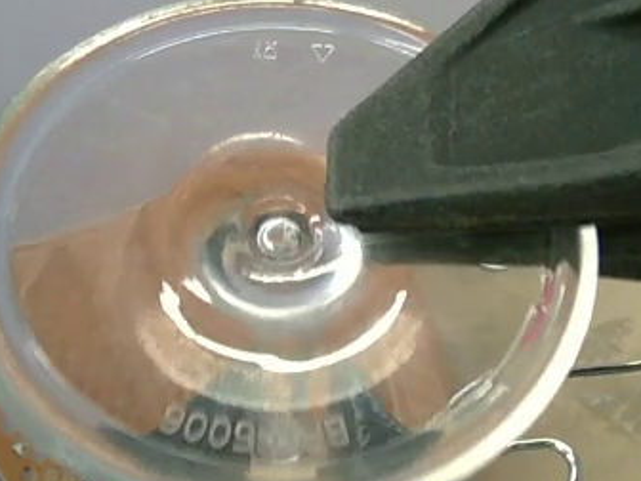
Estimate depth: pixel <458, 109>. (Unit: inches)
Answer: The camera is 3.1 inches from pixel <458, 109>.
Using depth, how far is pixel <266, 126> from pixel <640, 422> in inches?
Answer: About 22.8 inches, straight-line.
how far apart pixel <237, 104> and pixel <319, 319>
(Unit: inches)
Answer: Approximately 1.1 inches.
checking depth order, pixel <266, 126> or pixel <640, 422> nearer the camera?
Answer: I'd say pixel <266, 126>.
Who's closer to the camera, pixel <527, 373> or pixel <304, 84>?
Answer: Pixel <527, 373> sits closer.
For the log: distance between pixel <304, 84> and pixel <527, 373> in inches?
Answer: It's about 1.7 inches.
